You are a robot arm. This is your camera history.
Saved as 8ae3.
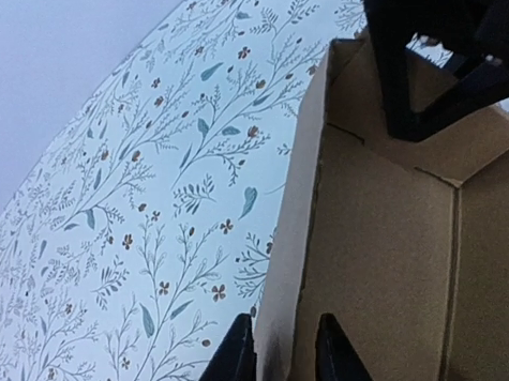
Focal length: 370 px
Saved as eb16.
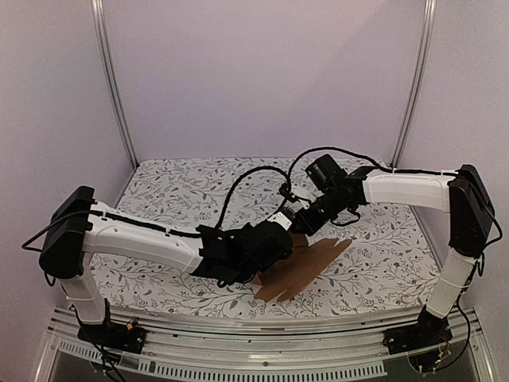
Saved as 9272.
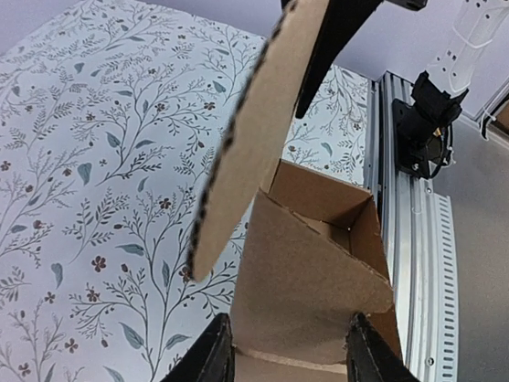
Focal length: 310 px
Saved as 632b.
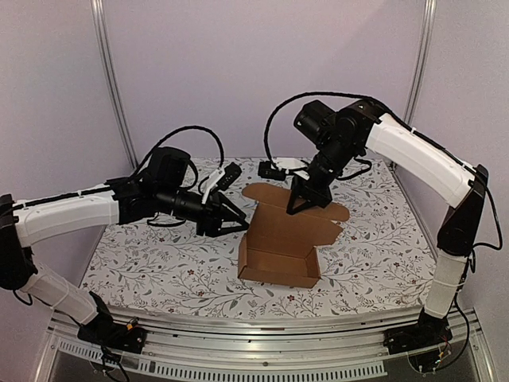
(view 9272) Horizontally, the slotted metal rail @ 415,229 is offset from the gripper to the right.
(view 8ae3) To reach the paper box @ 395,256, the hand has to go right.
